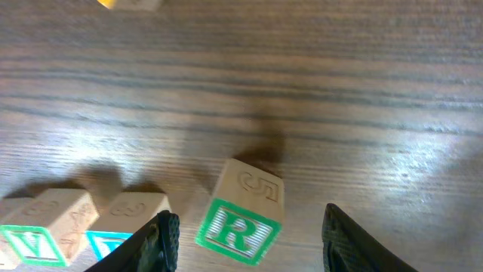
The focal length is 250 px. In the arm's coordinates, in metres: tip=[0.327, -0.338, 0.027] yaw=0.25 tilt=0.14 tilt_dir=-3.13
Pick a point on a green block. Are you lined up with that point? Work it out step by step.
Green block: at (237, 233)
Spot straight below the gripper: (241, 214)
Error right in the picture ≈ -0.002 m
Error up in the picture ≈ -0.011 m
Picture right, in the arm's axes = (cos(yaw), sin(yaw)) = (cos(0.25), sin(0.25)) = (0.969, 0.247)
Picture up, in the arm's axes = (-sin(yaw), cos(yaw)) = (-0.247, 0.969)
Move = error right * picture right + error up * picture up = -0.002 * (0.969, 0.247) + (-0.011) * (-0.247, 0.969) = (0.001, -0.011) m
Goal = tip + move = (0.327, -0.338) + (0.001, -0.011) = (0.328, -0.349) m
Distance to move = sqrt(0.001^2 + (-0.011)^2) = 0.011 m
Lined up (within 0.02 m)? 0.011 < 0.02, so yes
